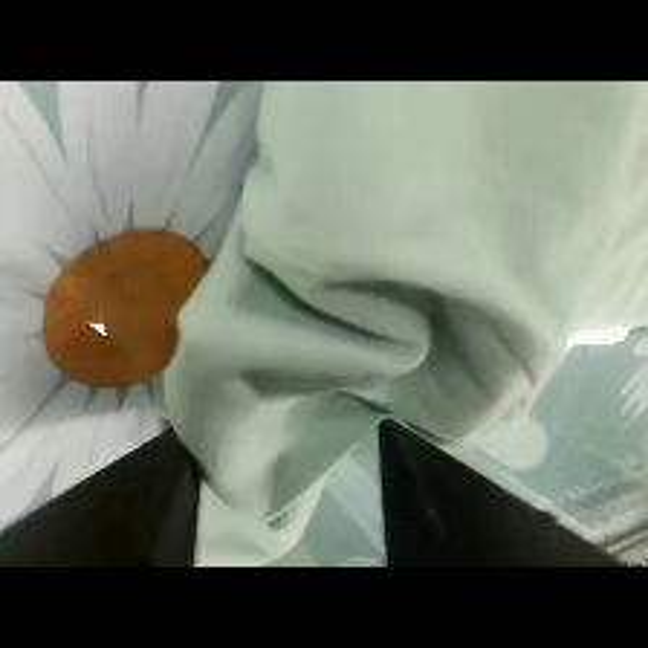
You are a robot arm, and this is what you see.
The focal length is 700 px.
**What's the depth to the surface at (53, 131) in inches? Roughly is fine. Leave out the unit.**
5

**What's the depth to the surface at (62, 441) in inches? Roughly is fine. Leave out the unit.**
6

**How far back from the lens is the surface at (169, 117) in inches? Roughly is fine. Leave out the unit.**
5

